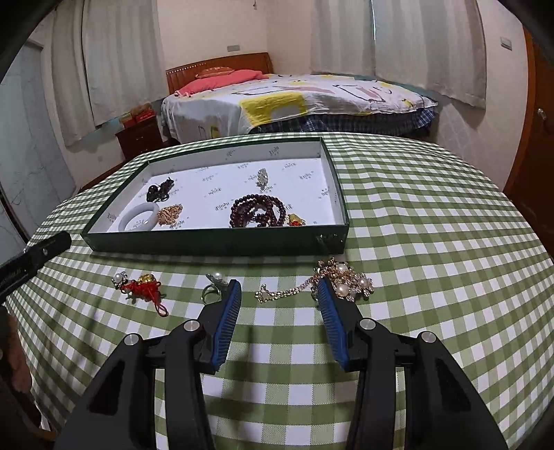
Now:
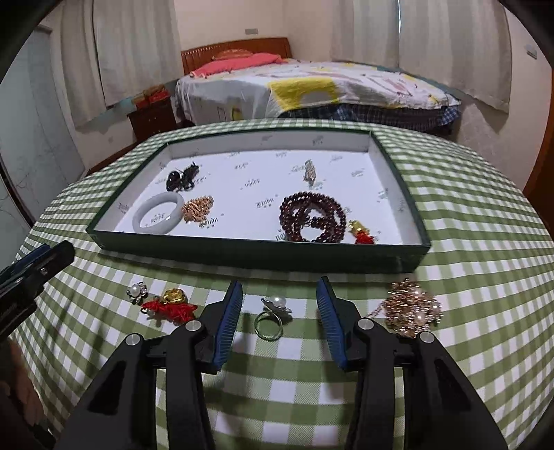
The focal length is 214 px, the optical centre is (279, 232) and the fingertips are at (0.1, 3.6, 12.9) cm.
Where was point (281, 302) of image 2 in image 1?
[220, 276]
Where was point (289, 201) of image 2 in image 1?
[239, 203]
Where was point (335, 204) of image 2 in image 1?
[277, 202]
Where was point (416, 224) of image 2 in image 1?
[342, 211]
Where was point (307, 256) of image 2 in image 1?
[242, 241]
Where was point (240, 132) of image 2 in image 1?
[208, 149]
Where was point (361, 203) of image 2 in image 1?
[303, 200]
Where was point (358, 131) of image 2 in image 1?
[310, 139]
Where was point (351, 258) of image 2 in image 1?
[279, 240]
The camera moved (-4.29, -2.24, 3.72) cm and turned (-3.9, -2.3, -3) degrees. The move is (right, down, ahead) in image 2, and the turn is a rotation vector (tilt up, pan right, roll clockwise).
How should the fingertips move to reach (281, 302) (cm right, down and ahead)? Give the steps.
Same point in image 1: (220, 276)
Lens distortion: small
With the camera's turn undone = (220, 276) rotated by (3.9, 2.3, 3) degrees = (228, 258)
Parallax in x = 228 - 281 = -53 px
Pixels from centre = 228 - 279 = -51 px
Depth = (focal length × move right - pixels from centre × move ahead) / parallax = (214 × (-4.29) - (-51) × 3.72) / (-53) = (-918.06 - (-189.72)) / (-53) = -728.34 / (-53) = 13.7 cm
Right of the camera ≈ 0.1 cm
Down from the camera ≈ 4.7 cm
Offset = (right, down, depth) - fingertips = (0.1, 4.7, 13.7) - (0.1, 3.6, 12.9) = (0.0, 1.1, 0.8) cm
Between the fingers? maybe
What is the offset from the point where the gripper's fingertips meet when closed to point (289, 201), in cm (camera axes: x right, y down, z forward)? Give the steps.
Same point in image 1: (239, 203)
Lens distortion: small
With the camera's turn undone = (239, 203) rotated by (3.9, 2.3, 3) degrees = (249, 186)
Parallax in x = 249 - 289 = -40 px
Pixels from centre = 249 - 279 = -30 px
Depth = (focal length × move right - pixels from centre × move ahead) / parallax = (214 × (-4.29) - (-30) × 3.72) / (-40) = (-918.06 - (-111.6)) / (-40) = -806.46 / (-40) = 20.2 cm
Right of the camera = (x - centre x) × depth / focal length = (289 - 279) × 20.2 / 214 = 0.9 cm
Down from the camera = (y - centre y) × depth / focal length = (201 - 232) × 20.2 / 214 = -2.9 cm
Offset = (right, down, depth) - fingertips = (0.9, -2.9, 20.2) - (0.1, 3.6, 12.9) = (0.8, -6.5, 7.3) cm
Between the fingers? no
